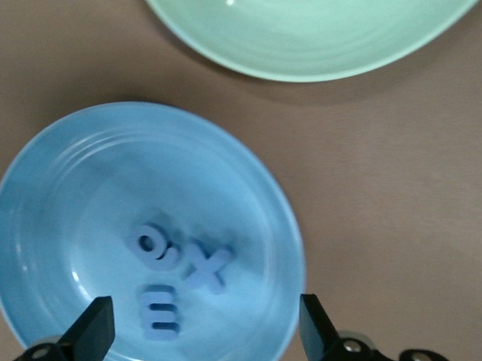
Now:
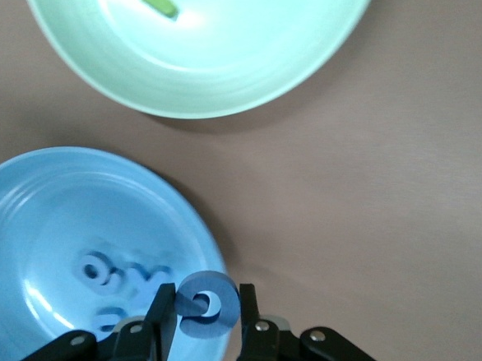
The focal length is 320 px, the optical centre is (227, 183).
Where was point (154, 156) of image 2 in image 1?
[227, 123]
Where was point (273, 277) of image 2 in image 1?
[344, 266]
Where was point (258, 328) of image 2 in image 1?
on the gripper
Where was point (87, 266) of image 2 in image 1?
[142, 238]
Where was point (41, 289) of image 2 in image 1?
[86, 258]
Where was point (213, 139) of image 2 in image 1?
[296, 109]
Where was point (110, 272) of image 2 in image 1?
[167, 246]
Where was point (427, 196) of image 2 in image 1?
out of view
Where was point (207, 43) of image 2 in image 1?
[304, 2]
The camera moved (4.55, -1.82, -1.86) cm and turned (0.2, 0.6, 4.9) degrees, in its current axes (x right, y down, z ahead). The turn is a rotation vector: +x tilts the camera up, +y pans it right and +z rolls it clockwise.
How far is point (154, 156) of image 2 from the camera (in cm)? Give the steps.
Match in image 1: (227, 123)
Lens distortion: small
With the camera's turn undone = (227, 123) rotated by (-0.2, -0.6, -4.9) degrees = (219, 125)
Disparity in x = 219 - 154 = 65 px
Pixels from centre = 219 - 227 = -8 px
Depth = (focal length * move right - pixels from centre * move ahead) / disparity = (320 * 4.55 - (-8) * (-1.86)) / 65 = (1456 - 14.88) / 65 = 1441.12 / 65 = 22.2 cm
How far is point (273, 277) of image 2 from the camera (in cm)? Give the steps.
Match in image 1: (344, 266)
Lens distortion: small
With the camera's turn undone = (344, 266) rotated by (-0.2, -0.6, -4.9) degrees = (347, 257)
Disparity in x = 347 - 273 = 74 px
Pixels from centre = 347 - 227 = 120 px
Depth = (focal length * move right - pixels from centre * move ahead) / disparity = (320 * 4.55 - 120 * (-1.86)) / 74 = (1456 - (-223.2)) / 74 = 1679.2 / 74 = 22.7 cm
